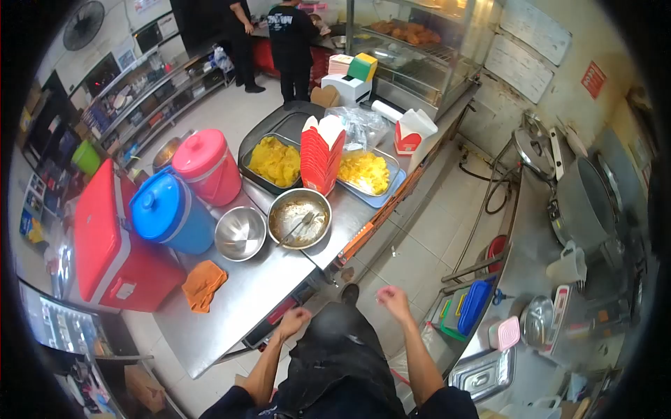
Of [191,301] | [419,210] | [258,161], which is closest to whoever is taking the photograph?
[191,301]

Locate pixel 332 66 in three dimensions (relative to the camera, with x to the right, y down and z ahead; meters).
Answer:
(-0.028, -0.731, 0.946)

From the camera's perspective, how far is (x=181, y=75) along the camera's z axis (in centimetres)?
204.7

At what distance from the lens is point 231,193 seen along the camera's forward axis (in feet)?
2.463

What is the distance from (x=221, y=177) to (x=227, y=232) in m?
0.192

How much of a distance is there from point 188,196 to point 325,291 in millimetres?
1089

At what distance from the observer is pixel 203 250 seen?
26.53 inches

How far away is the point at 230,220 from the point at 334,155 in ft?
1.345

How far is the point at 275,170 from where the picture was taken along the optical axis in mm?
794

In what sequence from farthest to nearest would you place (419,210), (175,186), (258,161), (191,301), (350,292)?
(419,210) > (350,292) > (258,161) > (191,301) > (175,186)

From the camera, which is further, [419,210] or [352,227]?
[419,210]

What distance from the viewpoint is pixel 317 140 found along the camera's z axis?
22.38 inches

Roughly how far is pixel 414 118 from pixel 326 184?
401 mm

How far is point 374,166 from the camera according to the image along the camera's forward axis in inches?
32.30

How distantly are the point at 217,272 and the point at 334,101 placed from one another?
0.895m

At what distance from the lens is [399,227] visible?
158.0 cm

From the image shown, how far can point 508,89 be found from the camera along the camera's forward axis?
3.895 ft

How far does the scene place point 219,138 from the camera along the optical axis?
629 mm

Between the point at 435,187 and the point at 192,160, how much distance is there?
5.766ft

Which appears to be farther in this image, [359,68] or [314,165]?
[359,68]

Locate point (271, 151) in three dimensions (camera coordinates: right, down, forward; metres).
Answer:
(-0.284, -0.234, 0.862)

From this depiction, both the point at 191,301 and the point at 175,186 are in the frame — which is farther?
the point at 191,301

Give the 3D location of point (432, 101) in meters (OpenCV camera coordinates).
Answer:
(0.468, -0.524, 0.899)
